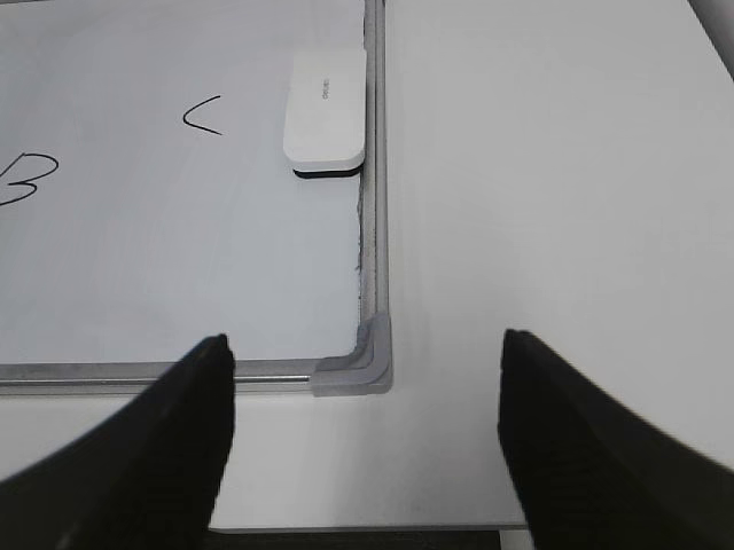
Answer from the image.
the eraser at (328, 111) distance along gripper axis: 12.9 inches
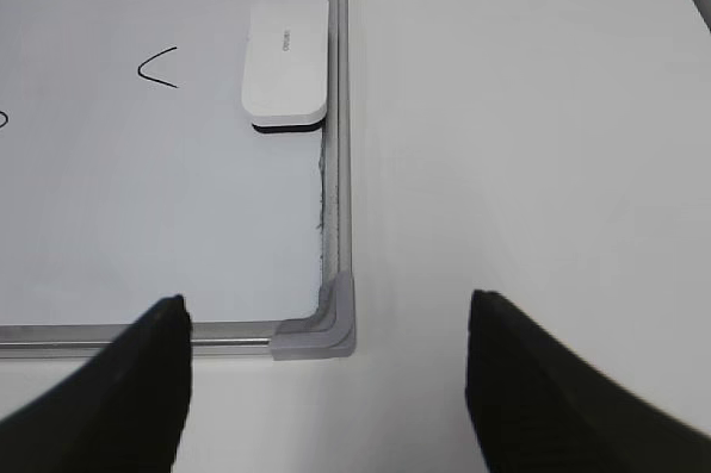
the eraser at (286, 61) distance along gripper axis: 13.0 inches
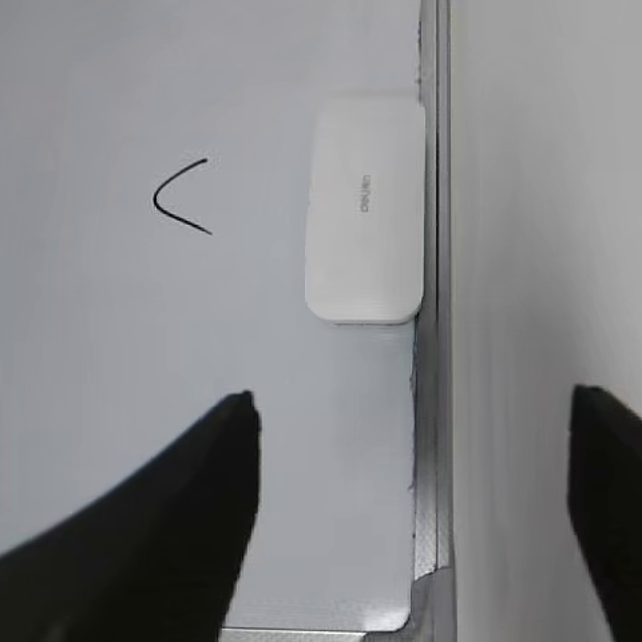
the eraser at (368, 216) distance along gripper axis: 9.4 inches
